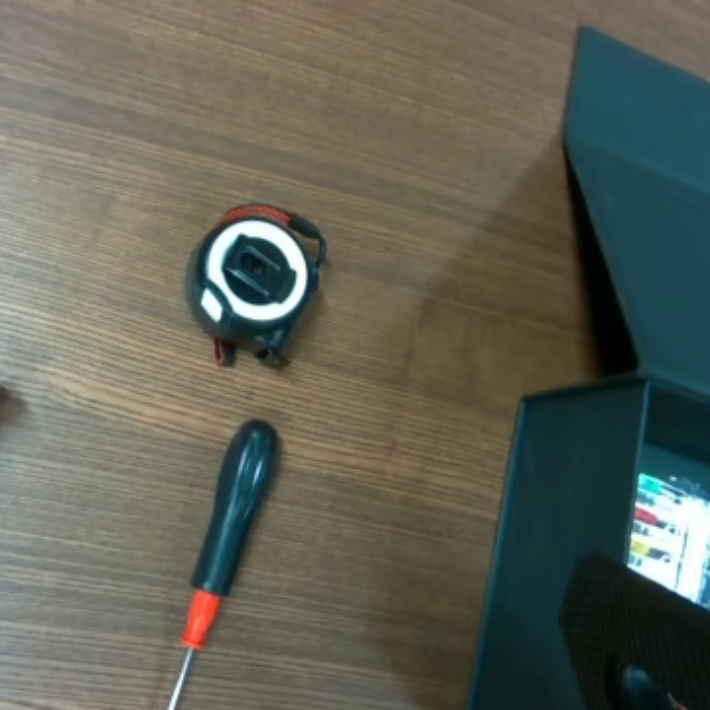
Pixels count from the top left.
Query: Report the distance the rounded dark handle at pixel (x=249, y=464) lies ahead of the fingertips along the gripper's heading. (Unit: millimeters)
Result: 158 millimeters in the pointing direction.
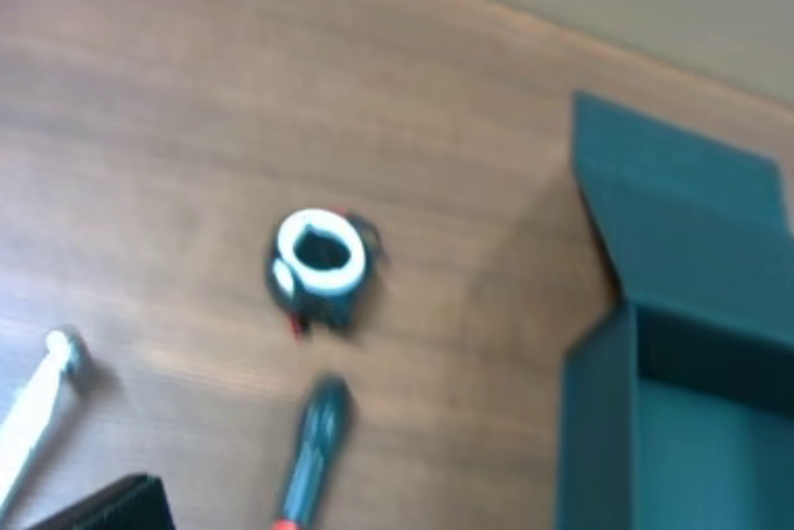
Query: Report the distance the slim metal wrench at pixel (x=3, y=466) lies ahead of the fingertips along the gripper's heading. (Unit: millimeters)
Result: 148 millimeters in the pointing direction.
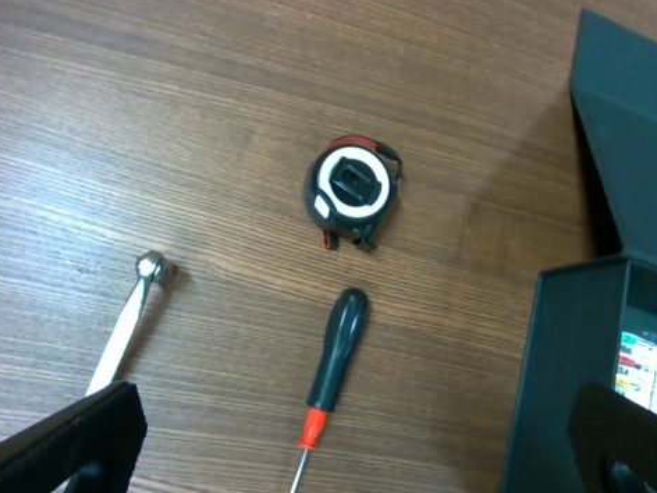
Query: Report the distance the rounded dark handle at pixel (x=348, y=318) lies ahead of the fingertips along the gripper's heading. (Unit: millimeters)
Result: 159 millimeters in the pointing direction.
